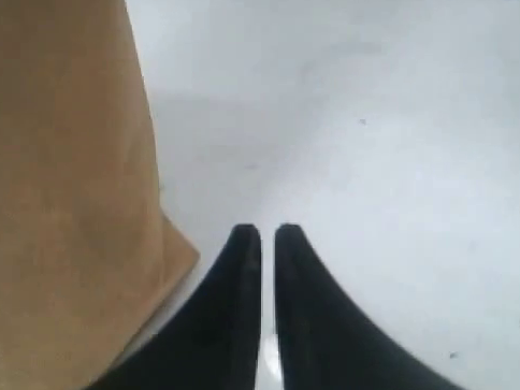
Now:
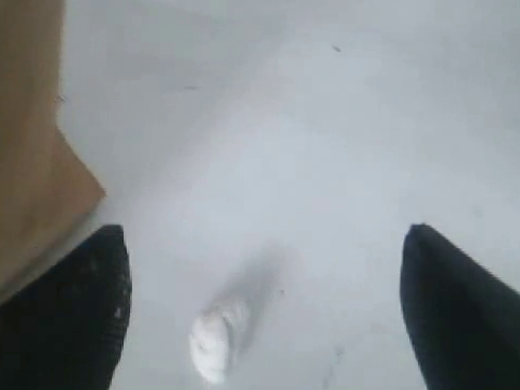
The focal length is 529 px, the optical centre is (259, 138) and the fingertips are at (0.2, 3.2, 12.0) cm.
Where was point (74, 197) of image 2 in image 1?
[180, 260]
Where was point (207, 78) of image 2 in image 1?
[264, 159]
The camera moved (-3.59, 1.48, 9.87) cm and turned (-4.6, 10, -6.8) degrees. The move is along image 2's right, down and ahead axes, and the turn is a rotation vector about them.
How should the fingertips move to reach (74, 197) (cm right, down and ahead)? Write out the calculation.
In image 1: (180, 260)
Lens distortion: small
Without the rotation = (180, 260) rotated by (4.6, -10, 6.8) degrees = (72, 204)
Shift in y = 204 - 197 = 7 px, too small to triangulate
Estimated depth ≈ 22.4 cm
Right of the camera = (x - centre x) × depth / focal length = (74 - 259) × 22.4 / 529 = -7.8 cm
Down from the camera = (y - centre y) × depth / focal length = (197 - 138) × 22.4 / 529 = 2.5 cm
Offset = (right, down, depth) - fingertips = (-7.8, 2.5, 22.4) - (0.2, 3.2, 12.0) = (-8.0, -0.7, 10.4) cm
Between the fingers? no
